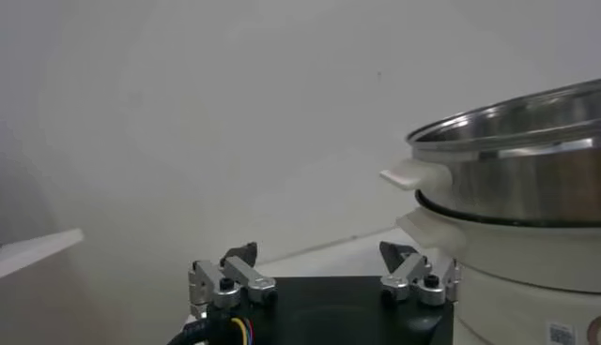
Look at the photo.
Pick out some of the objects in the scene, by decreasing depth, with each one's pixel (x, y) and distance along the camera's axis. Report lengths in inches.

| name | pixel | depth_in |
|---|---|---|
| white electric cooker | [510, 190] | 9.2 |
| stainless steel steamer pot | [534, 159] | 8.5 |

